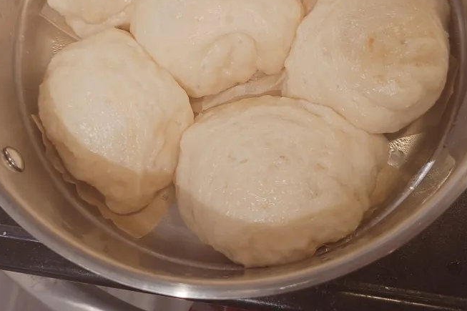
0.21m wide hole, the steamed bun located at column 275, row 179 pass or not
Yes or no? yes
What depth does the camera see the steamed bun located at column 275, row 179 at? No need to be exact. 0.35m or so.
